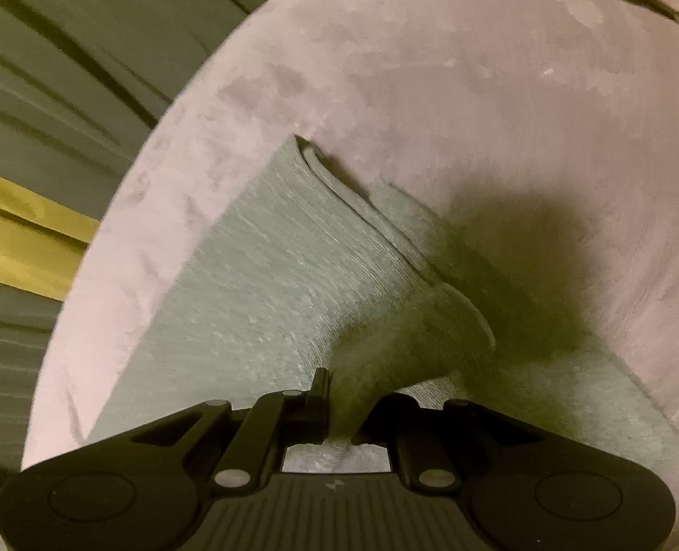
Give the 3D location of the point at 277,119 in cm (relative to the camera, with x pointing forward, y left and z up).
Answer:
(25.2, 4.8, 12.4)

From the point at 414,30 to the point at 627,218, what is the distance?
0.211 metres

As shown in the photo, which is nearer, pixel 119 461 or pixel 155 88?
pixel 119 461

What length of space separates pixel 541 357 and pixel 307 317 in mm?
122

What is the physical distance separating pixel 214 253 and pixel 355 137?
0.123m

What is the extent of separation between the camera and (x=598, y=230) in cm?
13.8

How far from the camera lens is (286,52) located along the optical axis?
0.925 feet

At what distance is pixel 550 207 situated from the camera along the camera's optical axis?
0.152m

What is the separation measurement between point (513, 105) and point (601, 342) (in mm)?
145

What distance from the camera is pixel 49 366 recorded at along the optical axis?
35.2 centimetres

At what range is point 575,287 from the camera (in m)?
0.138

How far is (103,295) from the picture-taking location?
0.302 metres

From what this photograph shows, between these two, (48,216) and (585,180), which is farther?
(48,216)

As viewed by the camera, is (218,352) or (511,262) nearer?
(511,262)

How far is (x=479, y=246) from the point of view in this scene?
163mm

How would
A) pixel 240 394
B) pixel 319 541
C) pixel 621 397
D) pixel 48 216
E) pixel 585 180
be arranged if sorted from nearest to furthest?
pixel 319 541, pixel 621 397, pixel 585 180, pixel 240 394, pixel 48 216

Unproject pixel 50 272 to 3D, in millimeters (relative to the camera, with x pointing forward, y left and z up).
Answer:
(857, 965, 33)

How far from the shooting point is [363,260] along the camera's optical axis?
180 mm

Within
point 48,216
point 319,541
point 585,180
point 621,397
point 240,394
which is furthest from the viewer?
point 48,216

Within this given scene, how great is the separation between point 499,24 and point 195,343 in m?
0.331

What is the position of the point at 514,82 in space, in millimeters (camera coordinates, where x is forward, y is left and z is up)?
(178, -113, 128)

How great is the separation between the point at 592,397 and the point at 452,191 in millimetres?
128

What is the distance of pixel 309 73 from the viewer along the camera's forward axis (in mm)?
255
